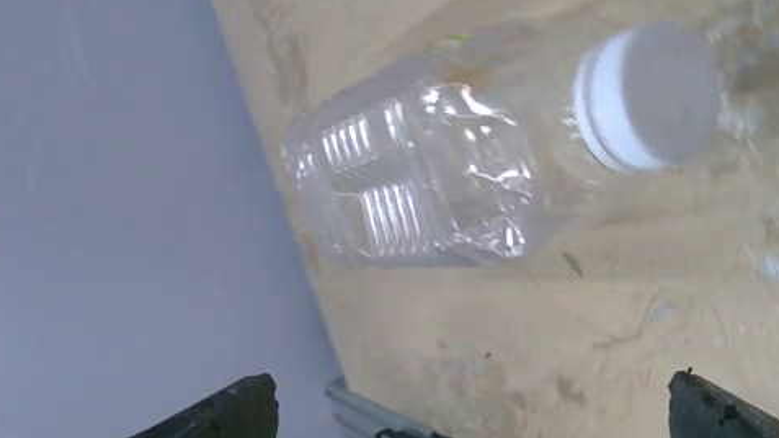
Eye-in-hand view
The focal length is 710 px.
Q: Seen by the camera, which item is not farther left, the white cap at x=647, y=82 or the bottle at x=464, y=152?
A: The white cap
Q: If this photo were cut into a left photo and a right photo, which one, left or right, would the white cap at x=647, y=82 mostly fit into?
A: Right
Q: If the photo is cropped starting at the lower edge, would the bottle at x=464, y=152 be removed before the white cap at x=647, y=82?
A: Yes
